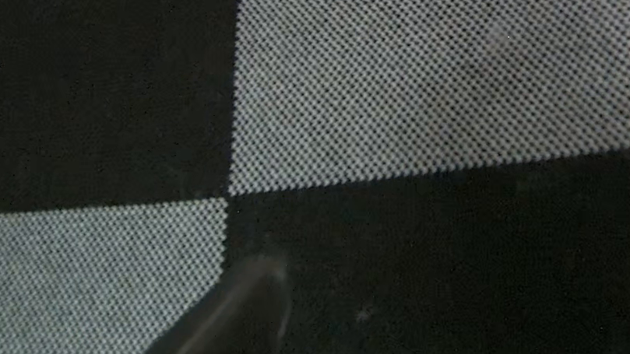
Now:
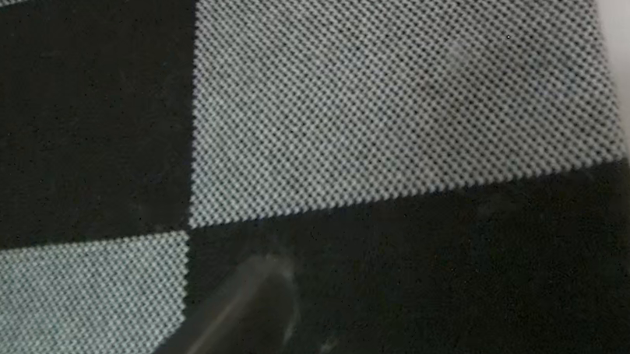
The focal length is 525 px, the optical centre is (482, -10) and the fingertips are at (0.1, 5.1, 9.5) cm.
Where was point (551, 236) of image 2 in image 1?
[589, 215]
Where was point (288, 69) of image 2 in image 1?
[329, 45]
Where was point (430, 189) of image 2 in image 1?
[468, 165]
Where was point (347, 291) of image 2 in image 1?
[385, 260]
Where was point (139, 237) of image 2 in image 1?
[178, 203]
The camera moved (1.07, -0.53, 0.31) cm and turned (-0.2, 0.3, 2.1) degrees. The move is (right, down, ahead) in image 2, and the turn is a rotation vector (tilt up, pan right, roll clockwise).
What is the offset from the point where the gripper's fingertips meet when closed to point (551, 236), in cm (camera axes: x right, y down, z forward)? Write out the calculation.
Same point in image 1: (589, 215)
Lens distortion: small
Corrected for the turn = (589, 215) rotated by (0.2, -0.3, -2.1) degrees = (594, 209)
Parallax in x = 594 − 551 = 43 px
Pixels from centre = 594 − 482 = 112 px
Depth = (focal length × move right − pixels from centre × move ahead) / parallax = (525 × 1.07 − 112 × 0.31) / 43 = (561.75 − 34.72) / 43 = 527.03 / 43 = 12.3 cm
Right of the camera ≈ 1.6 cm
Down from the camera ≈ 5.4 cm
Offset = (right, down, depth) − fingertips = (1.6, 5.4, 12.3) − (0.1, 5.1, 9.5) = (1.5, 0.3, 2.8) cm
Between the fingers? no
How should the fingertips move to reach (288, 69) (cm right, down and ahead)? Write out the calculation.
Same point in image 1: (329, 45)
Lens distortion: small
Corrected for the turn = (329, 45) rotated by (0.2, -0.3, -2.1) degrees = (328, 49)
Parallax in x = 328 − 288 = 40 px
Pixels from centre = 328 − 482 = -154 px
Depth = (focal length × move right − pixels from centre × move ahead) / parallax = (525 × 1.07 − (-154) × 0.31) / 40 = (561.75 − (-47.74)) / 40 = 609.49 / 40 = 15.2 cm
Right of the camera ≈ -5.6 cm
Down from the camera ≈ 2.1 cm
Offset = (right, down, depth) − fingertips = (-5.6, 2.1, 15.2) − (0.1, 5.1, 9.5) = (-5.7, -3.0, 5.7) cm
Between the fingers? no
